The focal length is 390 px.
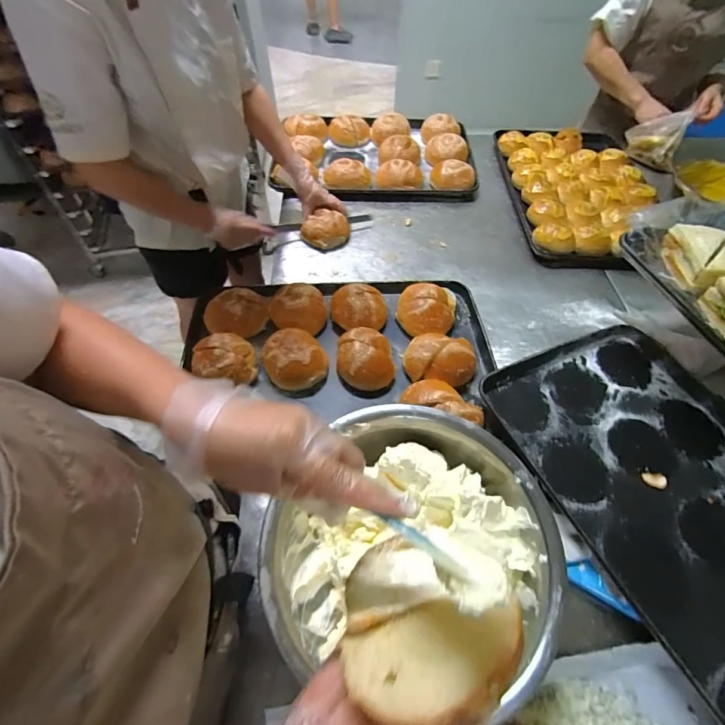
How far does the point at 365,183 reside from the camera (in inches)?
42.88

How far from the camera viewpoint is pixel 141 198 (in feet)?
2.565

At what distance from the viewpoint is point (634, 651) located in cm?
49.2

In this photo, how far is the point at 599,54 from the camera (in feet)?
3.927

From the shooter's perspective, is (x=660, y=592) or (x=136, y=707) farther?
(x=660, y=592)

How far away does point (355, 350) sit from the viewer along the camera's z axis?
732mm

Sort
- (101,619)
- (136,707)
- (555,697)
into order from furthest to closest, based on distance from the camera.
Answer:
(555,697) → (136,707) → (101,619)

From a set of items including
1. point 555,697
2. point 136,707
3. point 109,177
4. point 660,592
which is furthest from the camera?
point 109,177

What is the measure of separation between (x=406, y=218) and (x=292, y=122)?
0.538 metres

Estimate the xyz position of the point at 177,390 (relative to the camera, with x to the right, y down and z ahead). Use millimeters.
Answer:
(-137, 20, 287)

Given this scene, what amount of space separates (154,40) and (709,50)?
1.492m

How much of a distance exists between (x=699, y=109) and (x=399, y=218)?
920mm

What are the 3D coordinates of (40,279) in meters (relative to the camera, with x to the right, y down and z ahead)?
(-0.267, -0.070, 0.320)

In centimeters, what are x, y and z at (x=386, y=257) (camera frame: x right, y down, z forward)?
(6.1, -26.7, 96.7)

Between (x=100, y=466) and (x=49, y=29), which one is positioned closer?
(x=100, y=466)

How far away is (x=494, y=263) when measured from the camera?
0.969m

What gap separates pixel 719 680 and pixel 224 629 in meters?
0.606

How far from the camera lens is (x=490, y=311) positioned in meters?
0.874

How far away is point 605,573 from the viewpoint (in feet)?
1.813

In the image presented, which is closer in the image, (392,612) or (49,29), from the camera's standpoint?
(392,612)

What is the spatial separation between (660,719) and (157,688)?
0.592 meters

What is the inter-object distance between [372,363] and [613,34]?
1.312 meters

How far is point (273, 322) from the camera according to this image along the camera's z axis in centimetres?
82.9
